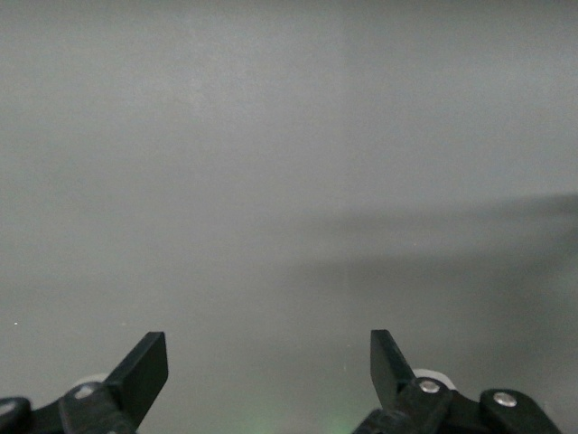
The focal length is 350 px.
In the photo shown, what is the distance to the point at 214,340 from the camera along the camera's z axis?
598mm

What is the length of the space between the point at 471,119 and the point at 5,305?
0.805m

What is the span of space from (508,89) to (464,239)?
22.6 cm

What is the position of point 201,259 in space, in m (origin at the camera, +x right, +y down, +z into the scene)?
(-0.145, 0.063, 0.564)

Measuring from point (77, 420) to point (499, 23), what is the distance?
0.605 m

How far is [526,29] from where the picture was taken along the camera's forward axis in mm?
475

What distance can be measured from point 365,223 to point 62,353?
1.863ft

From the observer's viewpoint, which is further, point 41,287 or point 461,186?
point 41,287

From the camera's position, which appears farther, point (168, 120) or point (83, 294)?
point (83, 294)

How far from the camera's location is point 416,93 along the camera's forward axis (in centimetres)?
49.8

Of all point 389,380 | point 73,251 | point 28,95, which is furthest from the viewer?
point 73,251

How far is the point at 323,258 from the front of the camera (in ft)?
1.834

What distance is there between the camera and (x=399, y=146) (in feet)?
1.691

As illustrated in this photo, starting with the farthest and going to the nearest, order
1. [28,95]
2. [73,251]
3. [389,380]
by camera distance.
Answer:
[73,251] → [28,95] → [389,380]

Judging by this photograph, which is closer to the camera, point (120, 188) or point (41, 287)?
point (120, 188)

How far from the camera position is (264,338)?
595 millimetres

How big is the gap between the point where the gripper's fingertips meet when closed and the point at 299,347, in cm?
46.1

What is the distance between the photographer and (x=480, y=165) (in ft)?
1.706

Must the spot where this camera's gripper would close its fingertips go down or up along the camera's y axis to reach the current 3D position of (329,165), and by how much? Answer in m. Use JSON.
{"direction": "up", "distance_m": 0.144}

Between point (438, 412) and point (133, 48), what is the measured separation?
1.840 ft

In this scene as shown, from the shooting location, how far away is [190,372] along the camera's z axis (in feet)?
2.014

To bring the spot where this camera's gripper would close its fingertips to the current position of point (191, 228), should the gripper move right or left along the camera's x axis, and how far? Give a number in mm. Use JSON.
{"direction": "left", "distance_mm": 149}

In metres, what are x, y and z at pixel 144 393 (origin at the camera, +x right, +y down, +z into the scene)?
(-0.055, 0.064, 0.129)

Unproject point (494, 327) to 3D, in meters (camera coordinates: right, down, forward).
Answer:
(0.340, 0.179, 0.583)

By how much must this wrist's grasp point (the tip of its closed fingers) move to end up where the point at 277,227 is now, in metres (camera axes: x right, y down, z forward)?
(-0.012, -0.052, 0.384)

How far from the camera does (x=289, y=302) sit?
1.897 ft

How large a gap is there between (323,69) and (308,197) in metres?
0.185
